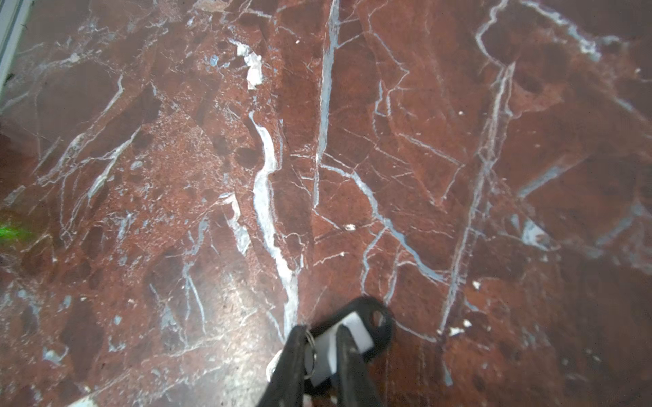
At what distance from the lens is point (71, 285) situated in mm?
134

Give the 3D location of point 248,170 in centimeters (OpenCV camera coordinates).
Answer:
(-4.2, -1.9, 13.7)

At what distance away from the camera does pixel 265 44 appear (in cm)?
16.9

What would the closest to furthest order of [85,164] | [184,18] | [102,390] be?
[102,390], [85,164], [184,18]

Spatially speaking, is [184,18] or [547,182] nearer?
[547,182]

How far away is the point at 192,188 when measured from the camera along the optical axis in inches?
5.53

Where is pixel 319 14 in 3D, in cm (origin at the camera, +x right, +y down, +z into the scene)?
(0.1, -13.2, 16.9)

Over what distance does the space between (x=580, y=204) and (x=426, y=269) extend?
7.2 centimetres

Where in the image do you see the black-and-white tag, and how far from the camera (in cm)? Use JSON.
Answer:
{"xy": [374, 317], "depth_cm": 10.1}

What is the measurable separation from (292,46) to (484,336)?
0.628 ft

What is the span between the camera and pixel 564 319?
8.9 centimetres

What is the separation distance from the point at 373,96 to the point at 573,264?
0.119 meters

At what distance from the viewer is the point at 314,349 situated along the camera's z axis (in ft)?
0.329

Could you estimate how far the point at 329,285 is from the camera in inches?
4.27

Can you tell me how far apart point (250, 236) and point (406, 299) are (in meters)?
0.082

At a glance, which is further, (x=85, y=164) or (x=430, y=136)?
(x=85, y=164)

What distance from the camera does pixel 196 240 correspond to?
0.422ft

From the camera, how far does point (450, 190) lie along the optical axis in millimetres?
112
